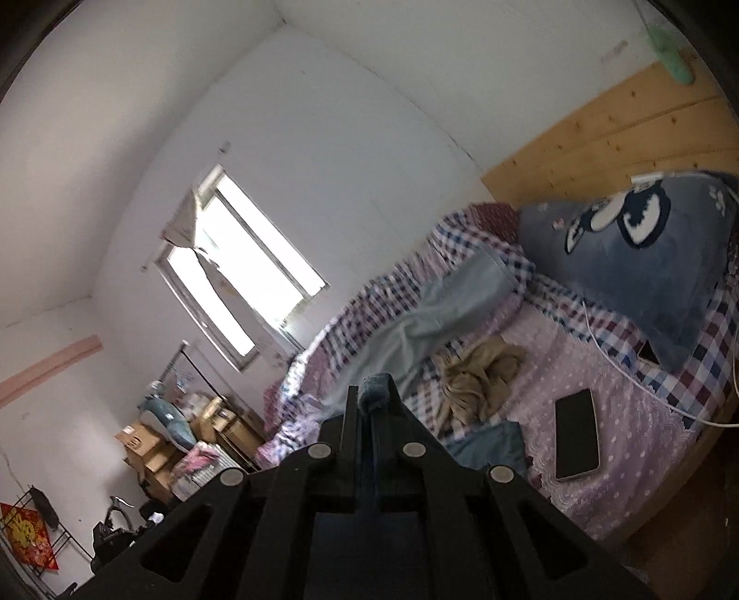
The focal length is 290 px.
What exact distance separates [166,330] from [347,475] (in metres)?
2.46

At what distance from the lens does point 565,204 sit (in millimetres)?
796

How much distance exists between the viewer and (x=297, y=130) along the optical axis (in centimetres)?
146.1

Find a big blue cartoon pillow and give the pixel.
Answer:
[647, 276]

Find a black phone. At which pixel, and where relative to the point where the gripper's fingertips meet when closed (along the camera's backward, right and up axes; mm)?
[575, 434], offset (-213, 344, -149)

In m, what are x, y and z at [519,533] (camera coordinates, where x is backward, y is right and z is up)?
(-0.044, 0.036, -0.049)

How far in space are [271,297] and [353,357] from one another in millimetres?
912

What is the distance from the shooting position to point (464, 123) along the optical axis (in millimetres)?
1132

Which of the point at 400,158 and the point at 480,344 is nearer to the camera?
the point at 480,344

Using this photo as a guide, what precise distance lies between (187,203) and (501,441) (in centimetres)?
218.0

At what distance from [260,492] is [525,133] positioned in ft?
4.11

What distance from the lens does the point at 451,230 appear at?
40.22 inches

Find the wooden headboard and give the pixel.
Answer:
(614,138)

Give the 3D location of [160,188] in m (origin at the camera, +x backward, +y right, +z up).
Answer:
(-1.621, -1.607, 1.040)

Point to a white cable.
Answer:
(636,382)

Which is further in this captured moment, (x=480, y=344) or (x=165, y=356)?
(x=165, y=356)

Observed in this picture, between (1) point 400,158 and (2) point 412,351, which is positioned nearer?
(2) point 412,351

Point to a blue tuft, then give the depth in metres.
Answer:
(375, 390), 0.111 metres

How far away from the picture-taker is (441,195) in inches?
58.91

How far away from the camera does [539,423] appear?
1.411ft

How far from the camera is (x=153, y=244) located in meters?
1.74

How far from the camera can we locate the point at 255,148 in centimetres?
151.0
